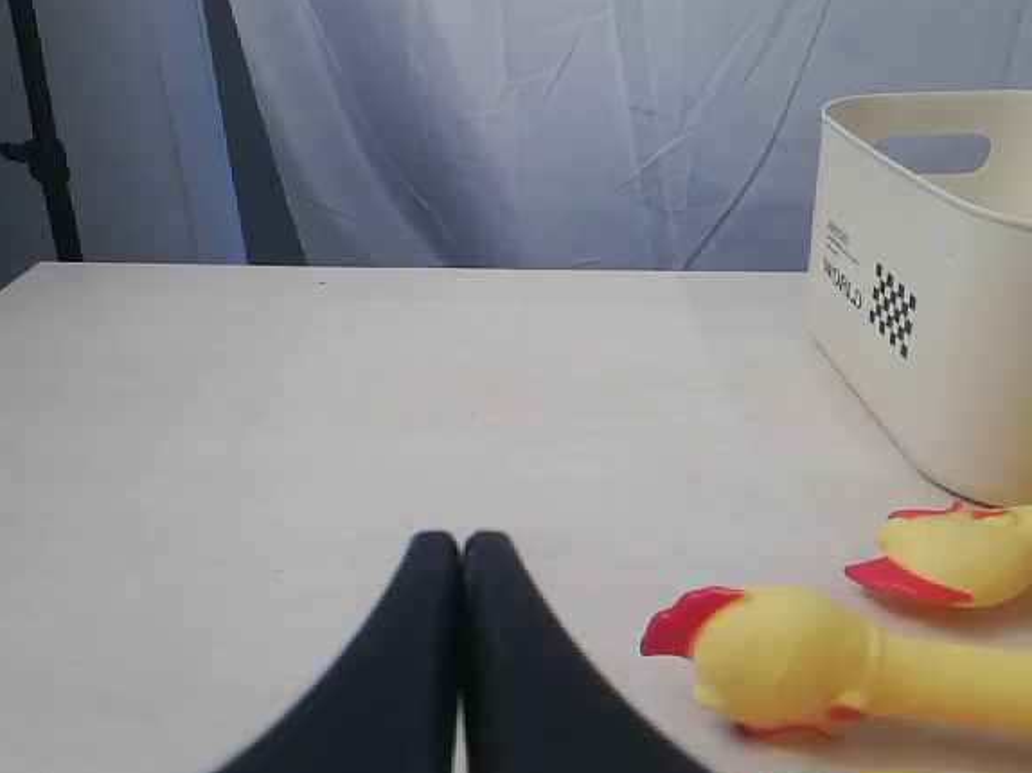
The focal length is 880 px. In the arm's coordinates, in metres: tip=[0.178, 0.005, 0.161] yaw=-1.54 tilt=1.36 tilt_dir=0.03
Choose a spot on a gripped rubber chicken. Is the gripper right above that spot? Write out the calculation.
Gripped rubber chicken: pixel (953, 558)
Going straight down, the gripper lands: below the picture
Offset right in the picture ≈ 0.192 m
Offset up in the picture ≈ 0.167 m
Picture right, in the arm's axes = (cos(yaw), sin(yaw)) = (cos(-1.54), sin(-1.54)) = (0.031, -1.000)
Picture up, in the arm's axes = (-sin(yaw), cos(yaw)) = (1.000, 0.031)
Move = offset right * picture right + offset up * picture up = 0.192 * (0.031, -1.000) + 0.167 * (1.000, 0.031) = (0.173, -0.187) m
Goal = tip + move = (0.178, 0.005) + (0.173, -0.187) = (0.351, -0.182) m
Distance to move = sqrt(0.173^2 + (-0.187)^2) = 0.255 m
Lined up (within 0.02 m)? 0.255 >= 0.02, so no
